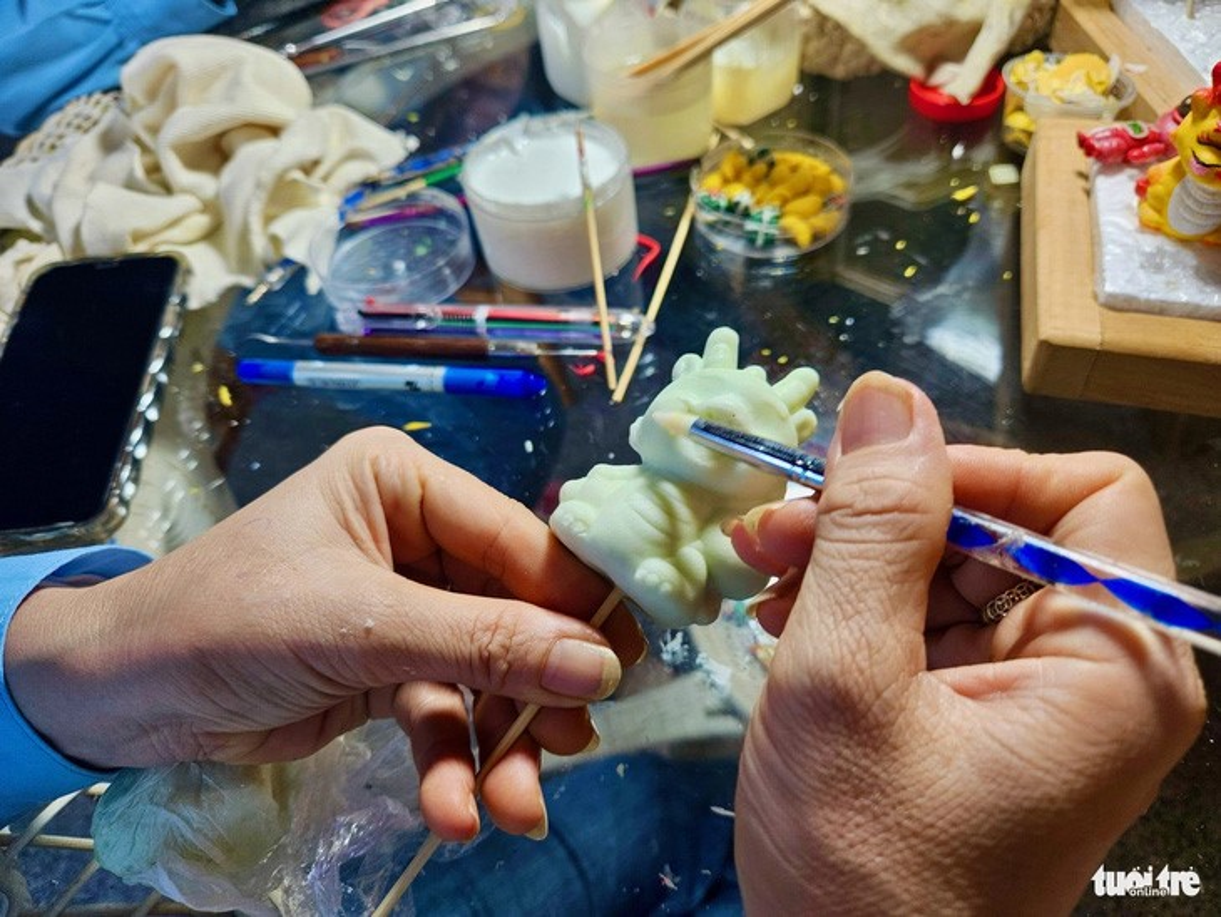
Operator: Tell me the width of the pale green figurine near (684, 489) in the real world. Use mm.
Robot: Approximately 56mm.
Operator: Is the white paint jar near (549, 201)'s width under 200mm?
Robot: yes
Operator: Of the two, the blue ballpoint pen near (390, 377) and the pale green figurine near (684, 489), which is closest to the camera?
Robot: The pale green figurine is closer to the camera.
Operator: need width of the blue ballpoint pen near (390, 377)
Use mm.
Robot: The blue ballpoint pen near (390, 377): about 10mm.
